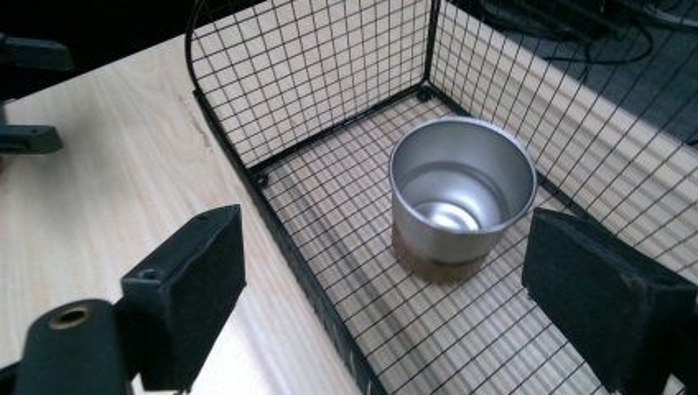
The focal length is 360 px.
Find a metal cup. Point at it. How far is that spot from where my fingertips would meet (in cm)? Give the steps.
Where the fingertips would meet: pixel (376, 218), depth ≈ 11.2 cm
Metal cup: pixel (463, 185), depth ≈ 24.9 cm
Forward = object depth - fingertip depth = 24.9 - 11.2 = 13.7 cm
Right of the fingertips ≈ 7.1 cm
Down from the fingertips ≈ -1.5 cm
Total distance = √(forward² + right² + down²) = √(13.7² + 7.1² + (-1.5)²) = 15.5 cm
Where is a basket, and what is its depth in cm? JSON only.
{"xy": [311, 112], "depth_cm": 35.7}
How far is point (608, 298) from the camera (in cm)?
6.6
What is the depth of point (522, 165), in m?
0.201
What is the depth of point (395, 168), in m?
0.211
